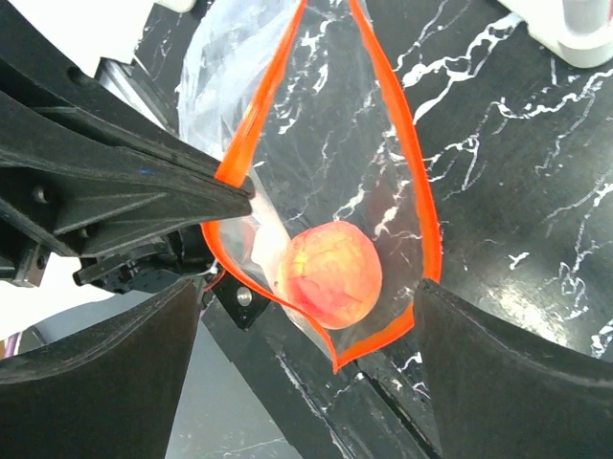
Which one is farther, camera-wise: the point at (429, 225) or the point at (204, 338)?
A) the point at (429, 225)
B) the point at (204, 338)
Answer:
B
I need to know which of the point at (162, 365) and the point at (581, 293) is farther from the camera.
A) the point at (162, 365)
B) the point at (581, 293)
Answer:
B
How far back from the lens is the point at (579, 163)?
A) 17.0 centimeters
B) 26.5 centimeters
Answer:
B
